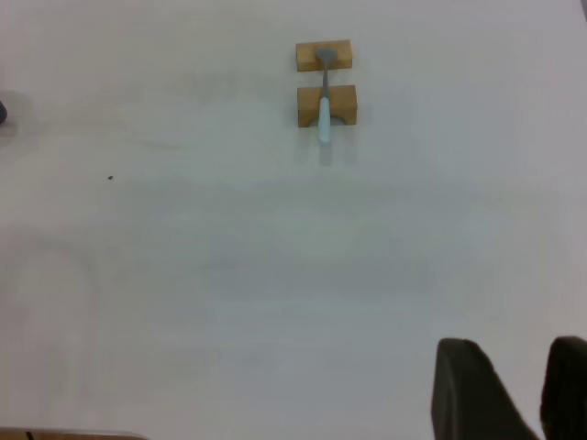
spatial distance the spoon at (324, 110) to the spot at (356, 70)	4 in
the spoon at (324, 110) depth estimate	22 in
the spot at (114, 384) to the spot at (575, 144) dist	20 in
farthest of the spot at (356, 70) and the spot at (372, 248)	the spot at (356, 70)
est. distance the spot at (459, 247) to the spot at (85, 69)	18 in
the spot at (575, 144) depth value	22 in
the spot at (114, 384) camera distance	18 in
